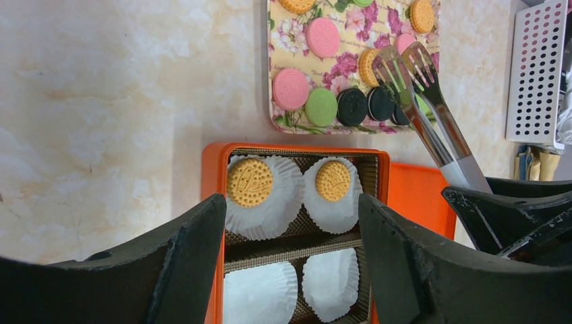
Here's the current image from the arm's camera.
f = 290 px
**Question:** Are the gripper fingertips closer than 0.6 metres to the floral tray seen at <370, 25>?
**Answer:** Yes

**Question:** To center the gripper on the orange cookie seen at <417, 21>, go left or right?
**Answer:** Right

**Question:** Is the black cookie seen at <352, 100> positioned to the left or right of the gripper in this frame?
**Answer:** Right

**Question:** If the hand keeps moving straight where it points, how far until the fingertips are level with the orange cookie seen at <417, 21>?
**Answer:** 0.341 metres

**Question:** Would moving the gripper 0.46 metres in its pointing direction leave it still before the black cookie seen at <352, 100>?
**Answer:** No

